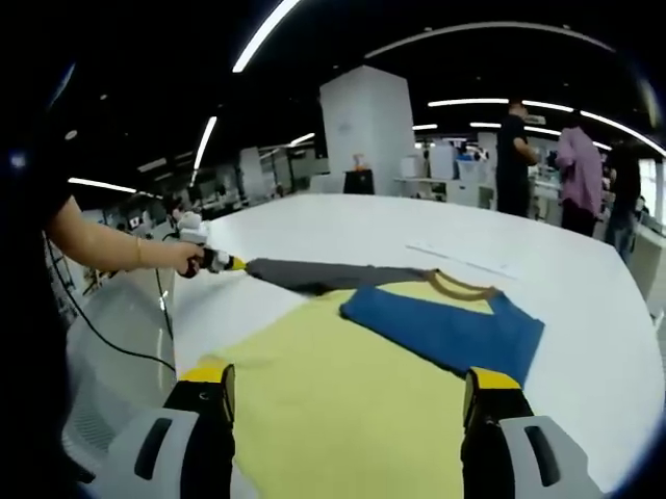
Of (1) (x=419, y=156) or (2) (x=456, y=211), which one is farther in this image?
(1) (x=419, y=156)

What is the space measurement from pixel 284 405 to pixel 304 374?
4.9cm

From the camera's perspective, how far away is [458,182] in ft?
6.624

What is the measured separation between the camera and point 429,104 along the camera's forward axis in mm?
3903

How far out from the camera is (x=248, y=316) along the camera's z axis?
1.194 ft

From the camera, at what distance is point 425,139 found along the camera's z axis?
478.4cm

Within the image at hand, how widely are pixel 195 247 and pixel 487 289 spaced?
1.835 feet

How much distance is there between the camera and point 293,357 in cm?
27.0

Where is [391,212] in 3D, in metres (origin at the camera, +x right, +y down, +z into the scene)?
(0.200, -0.237, 0.909)

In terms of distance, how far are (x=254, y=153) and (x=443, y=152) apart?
4.466m

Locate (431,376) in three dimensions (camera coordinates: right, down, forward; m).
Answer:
(0.097, 0.123, 0.215)

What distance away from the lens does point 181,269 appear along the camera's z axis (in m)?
0.342

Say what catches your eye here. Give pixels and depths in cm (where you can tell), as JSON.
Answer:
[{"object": "cable", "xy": [112, 345]}, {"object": "blue sleeve", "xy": [447, 327], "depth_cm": 27.5}, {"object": "white table", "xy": [583, 281]}, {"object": "dark grey sleeve", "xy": [312, 274], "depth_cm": 47.3}]

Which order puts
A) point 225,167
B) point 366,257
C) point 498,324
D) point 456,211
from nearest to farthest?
1. point 498,324
2. point 366,257
3. point 456,211
4. point 225,167

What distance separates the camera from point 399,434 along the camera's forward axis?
161 millimetres

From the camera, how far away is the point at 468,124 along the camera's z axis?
4272 millimetres

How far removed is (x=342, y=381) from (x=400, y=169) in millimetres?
3265

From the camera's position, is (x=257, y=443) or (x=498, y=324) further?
(x=498, y=324)
